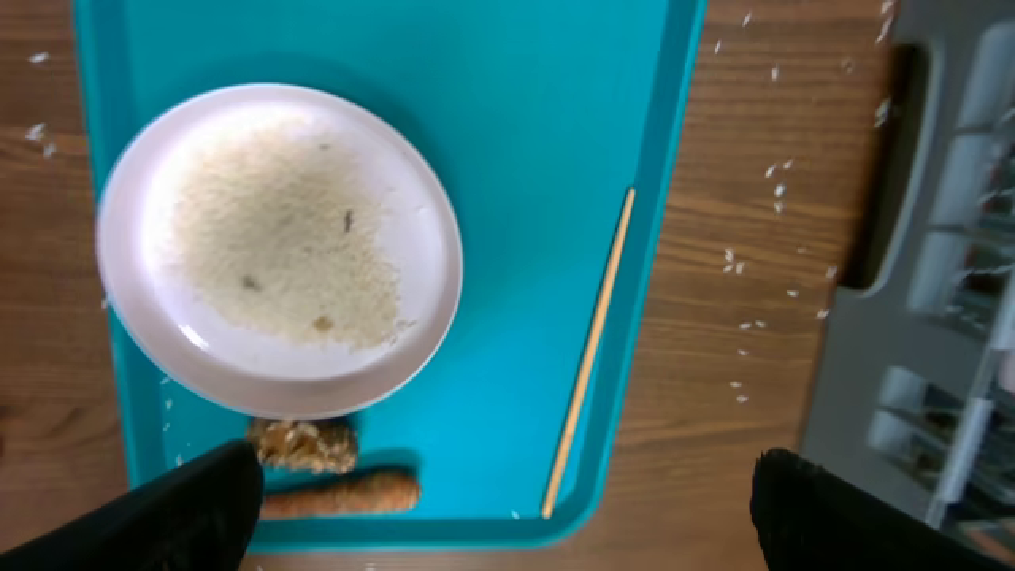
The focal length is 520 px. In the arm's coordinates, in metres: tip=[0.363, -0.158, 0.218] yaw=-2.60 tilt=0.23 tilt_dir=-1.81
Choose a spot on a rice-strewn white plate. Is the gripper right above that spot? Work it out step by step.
Rice-strewn white plate: at (270, 375)
Where the gripper would land: (449, 238)
Error right in the picture ~ -0.109 m
Error up in the picture ~ -0.082 m
Picture right, in the arm's axes = (cos(yaw), sin(yaw)) = (cos(-2.60), sin(-2.60)) = (-0.857, -0.516)
Picture up, in the arm's axes = (-sin(yaw), cos(yaw)) = (0.516, -0.857)
Move = error right * picture right + error up * picture up = -0.109 * (-0.857, -0.516) + (-0.082) * (0.516, -0.857) = (0.051, 0.127) m
Target = tip + move = (0.363, -0.158) + (0.051, 0.127) = (0.414, -0.031) m
Distance to move = sqrt(0.051**2 + 0.127**2) = 0.137 m
Lined up (within 0.02 m)? 0.137 >= 0.02, so no
